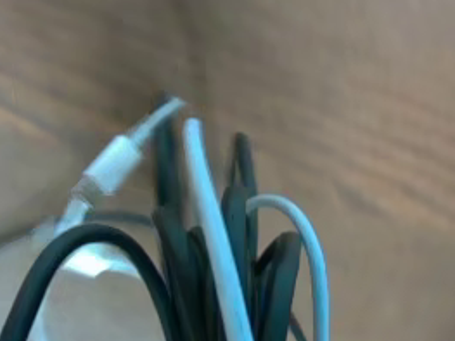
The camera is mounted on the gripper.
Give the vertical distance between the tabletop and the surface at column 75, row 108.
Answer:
It's 0.0 inches up.
